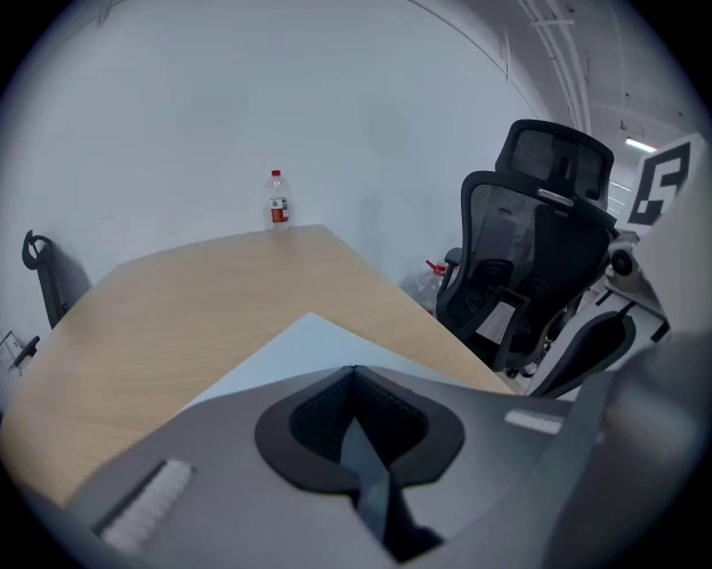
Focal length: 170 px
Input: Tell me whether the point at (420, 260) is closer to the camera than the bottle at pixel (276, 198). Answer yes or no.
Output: No.
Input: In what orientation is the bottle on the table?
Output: Standing upright.
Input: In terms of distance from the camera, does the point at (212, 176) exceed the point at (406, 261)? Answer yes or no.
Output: No.
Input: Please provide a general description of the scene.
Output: The photo shows a light wood-coloured table beside a plain pale wall, with a clear plastic bottle near the far edge of the table. A black mesh office chair is to the right, and part of the gripper fills the foreground.
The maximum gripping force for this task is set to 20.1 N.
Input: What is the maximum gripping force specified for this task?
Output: The maximum gripping force is 20.1 N.
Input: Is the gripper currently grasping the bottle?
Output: No, the gripper is not grasping the bottle.
